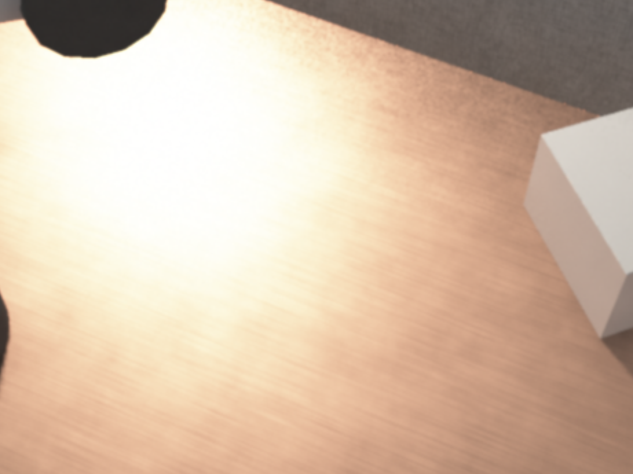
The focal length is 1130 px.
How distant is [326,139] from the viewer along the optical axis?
3.078ft

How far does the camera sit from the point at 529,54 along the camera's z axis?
3.807ft

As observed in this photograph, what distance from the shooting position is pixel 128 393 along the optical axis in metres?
0.81

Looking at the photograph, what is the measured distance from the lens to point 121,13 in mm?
616

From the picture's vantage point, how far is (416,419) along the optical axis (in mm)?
795

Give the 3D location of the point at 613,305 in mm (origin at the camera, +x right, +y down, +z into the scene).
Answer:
(210, 49, 792)

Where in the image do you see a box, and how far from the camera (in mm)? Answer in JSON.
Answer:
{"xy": [630, 219], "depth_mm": 783}

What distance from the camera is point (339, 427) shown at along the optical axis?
31.16 inches

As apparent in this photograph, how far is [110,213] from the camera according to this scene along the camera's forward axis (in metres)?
0.90

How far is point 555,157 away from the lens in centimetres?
81.5
